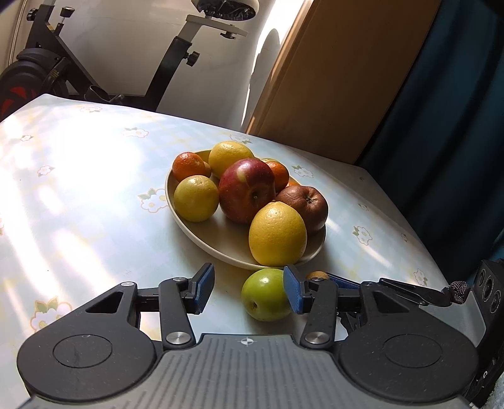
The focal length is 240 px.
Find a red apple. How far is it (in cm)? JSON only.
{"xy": [247, 183], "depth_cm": 22.6}
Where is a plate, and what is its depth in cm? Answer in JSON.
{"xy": [224, 239], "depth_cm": 24.2}
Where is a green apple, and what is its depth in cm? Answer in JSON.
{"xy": [265, 300], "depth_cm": 17.0}
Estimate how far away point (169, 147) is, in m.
0.339
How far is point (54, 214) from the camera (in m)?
0.180
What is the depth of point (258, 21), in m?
0.685
